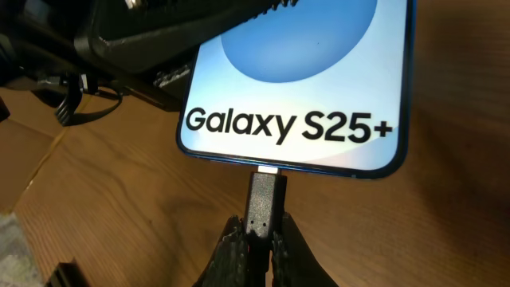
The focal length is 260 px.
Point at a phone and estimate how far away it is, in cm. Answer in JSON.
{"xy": [296, 102], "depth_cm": 8.1}
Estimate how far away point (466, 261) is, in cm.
20.1
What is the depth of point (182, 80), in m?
0.120
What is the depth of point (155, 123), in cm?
49.2
